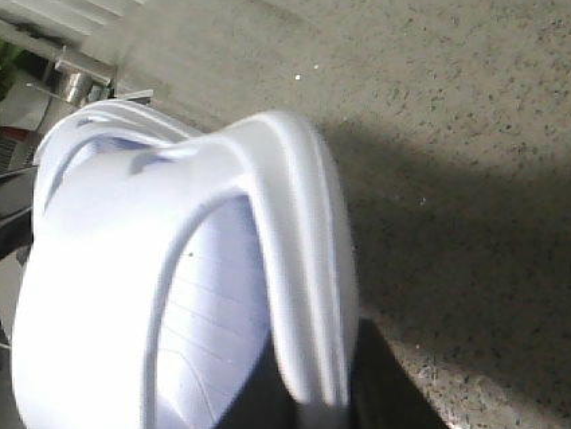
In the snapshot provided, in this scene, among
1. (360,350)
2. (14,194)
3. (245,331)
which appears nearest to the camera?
(360,350)

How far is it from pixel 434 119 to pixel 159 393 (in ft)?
0.855

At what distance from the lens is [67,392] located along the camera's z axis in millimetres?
148

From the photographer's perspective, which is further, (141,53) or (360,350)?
(141,53)

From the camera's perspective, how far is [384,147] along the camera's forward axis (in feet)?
1.336

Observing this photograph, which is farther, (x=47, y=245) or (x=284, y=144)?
(x=47, y=245)

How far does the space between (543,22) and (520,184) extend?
0.088 meters

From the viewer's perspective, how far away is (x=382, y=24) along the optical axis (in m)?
0.461

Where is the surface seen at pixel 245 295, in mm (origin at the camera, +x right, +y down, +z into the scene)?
(-9, 19, 156)

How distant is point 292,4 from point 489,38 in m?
0.294

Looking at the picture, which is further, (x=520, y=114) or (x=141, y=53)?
(x=141, y=53)

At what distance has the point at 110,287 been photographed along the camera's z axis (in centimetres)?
14.0

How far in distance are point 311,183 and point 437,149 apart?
0.887 feet

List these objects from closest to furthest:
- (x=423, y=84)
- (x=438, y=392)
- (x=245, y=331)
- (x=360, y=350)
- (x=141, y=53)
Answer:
(x=360, y=350) < (x=245, y=331) < (x=438, y=392) < (x=423, y=84) < (x=141, y=53)

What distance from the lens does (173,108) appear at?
2.690 ft

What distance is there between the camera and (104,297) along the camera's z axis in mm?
142

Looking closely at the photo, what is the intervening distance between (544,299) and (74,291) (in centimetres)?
19.7

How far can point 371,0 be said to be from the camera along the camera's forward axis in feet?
1.594

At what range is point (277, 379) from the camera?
93mm

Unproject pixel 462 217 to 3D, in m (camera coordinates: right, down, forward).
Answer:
(0.090, 0.001, 0.328)

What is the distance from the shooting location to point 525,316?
0.911ft

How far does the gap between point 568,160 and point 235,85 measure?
0.432 m

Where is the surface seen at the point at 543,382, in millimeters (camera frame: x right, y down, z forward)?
(103, 67, 261)
